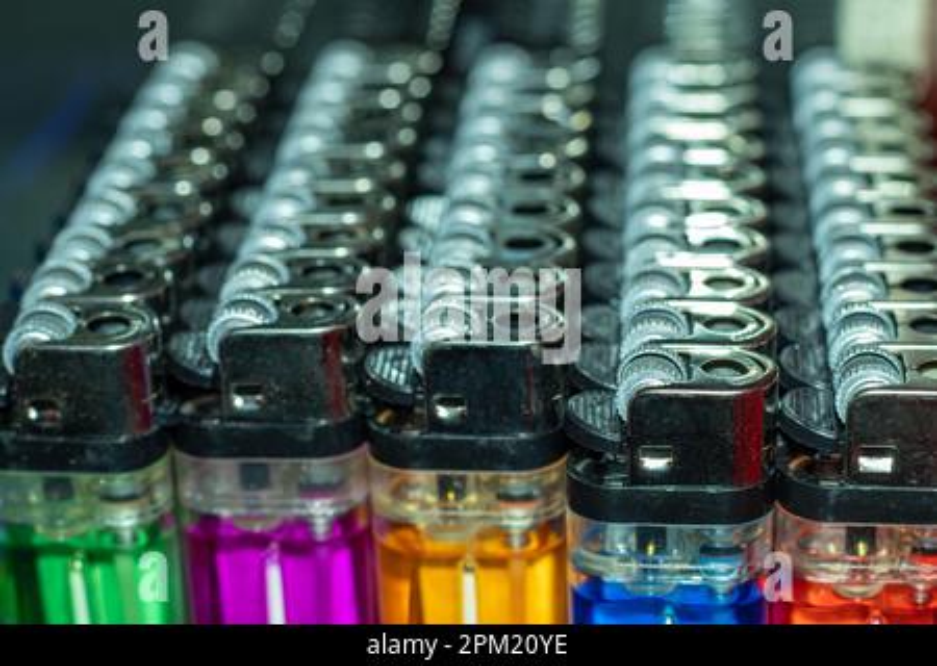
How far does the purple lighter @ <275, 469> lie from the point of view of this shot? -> approx. 43.6 centimetres
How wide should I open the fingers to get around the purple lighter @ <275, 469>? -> approx. 2.3 centimetres
